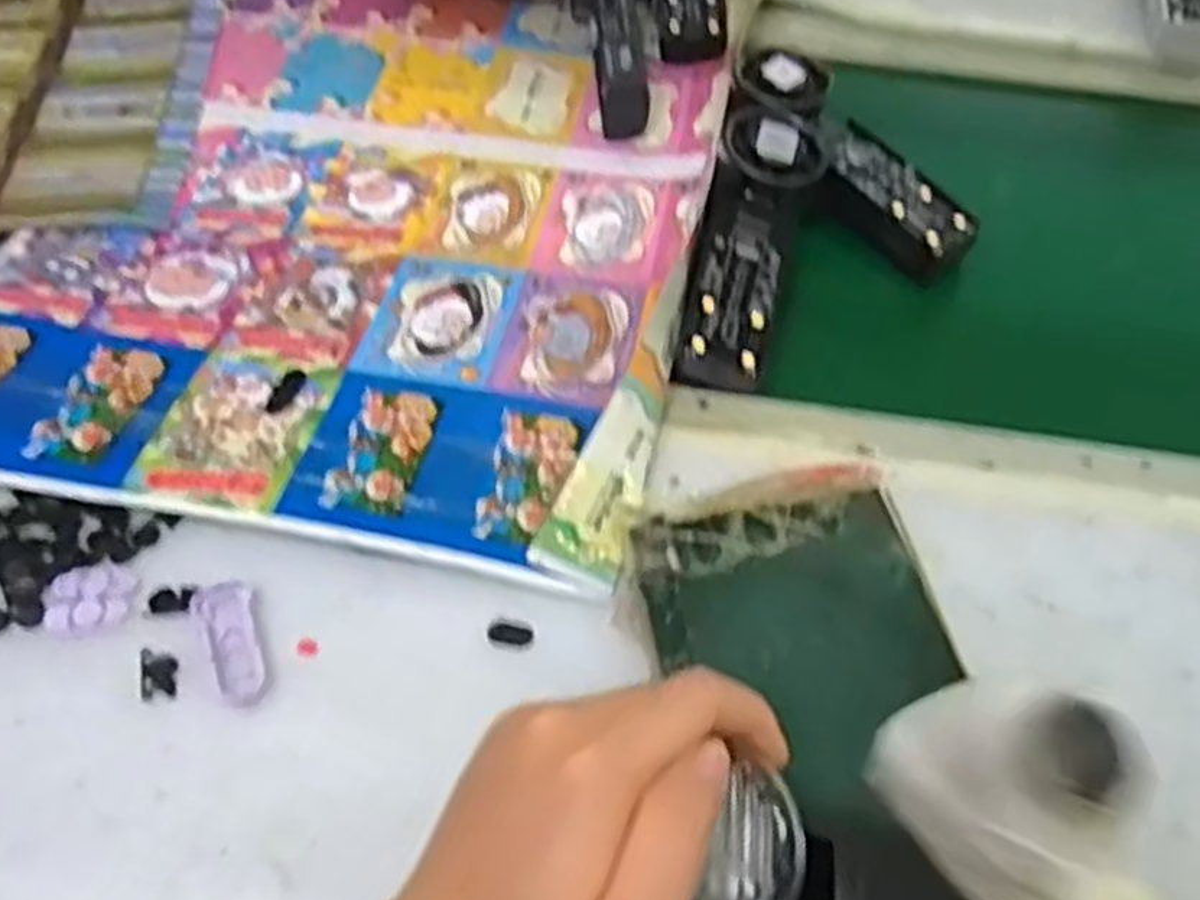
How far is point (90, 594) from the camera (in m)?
0.405
